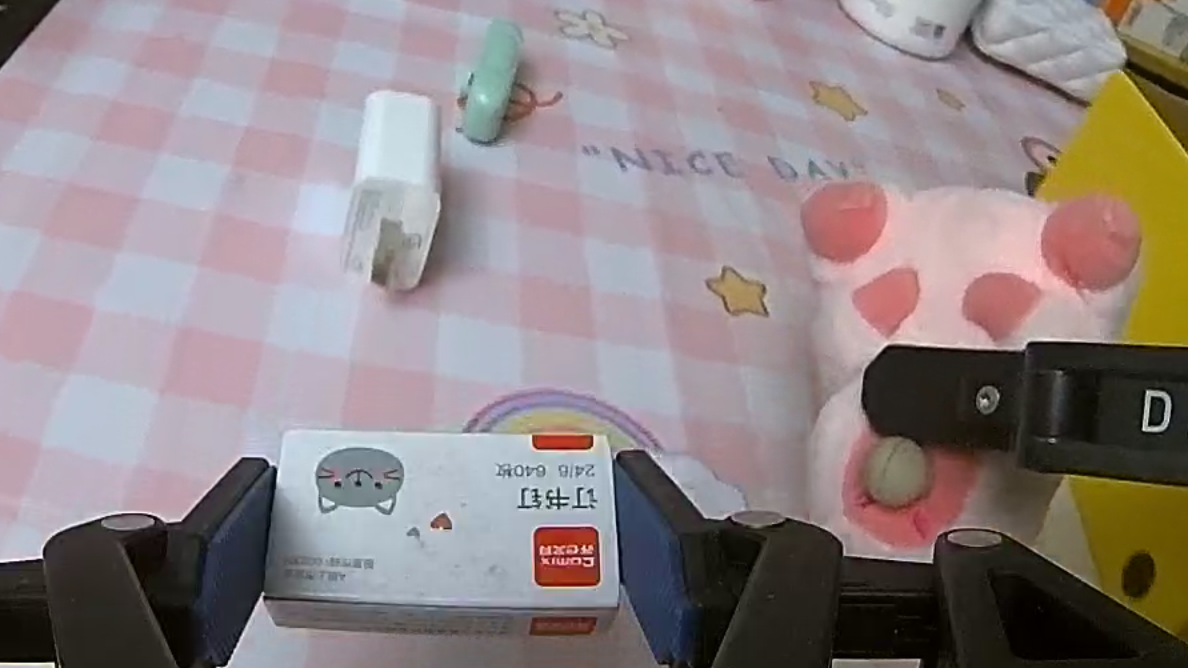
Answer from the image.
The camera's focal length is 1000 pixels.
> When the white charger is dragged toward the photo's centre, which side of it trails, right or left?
left
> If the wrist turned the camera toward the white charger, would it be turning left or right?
left
